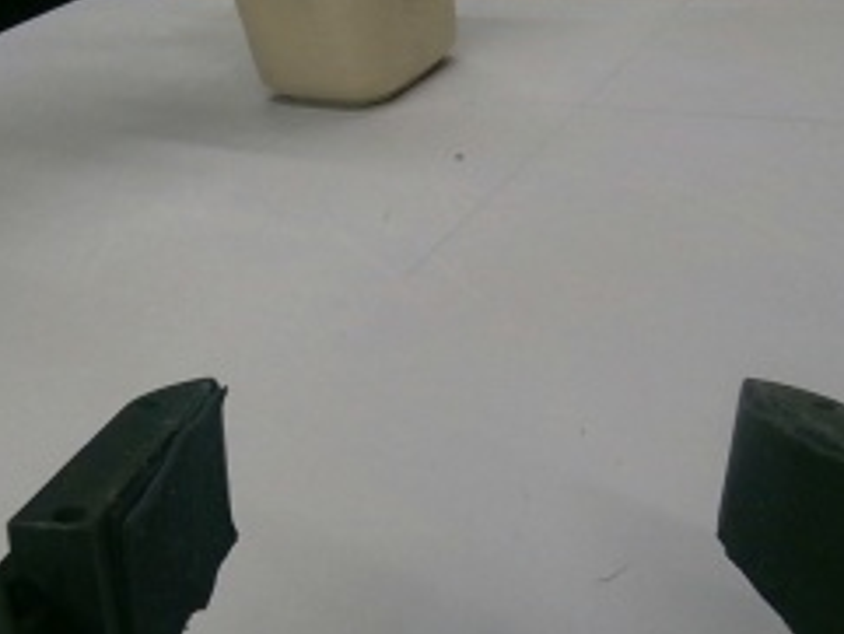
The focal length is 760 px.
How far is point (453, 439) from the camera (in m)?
0.179
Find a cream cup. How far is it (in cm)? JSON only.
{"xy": [348, 43], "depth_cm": 31.8}
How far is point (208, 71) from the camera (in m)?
0.426
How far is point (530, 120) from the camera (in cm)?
30.5
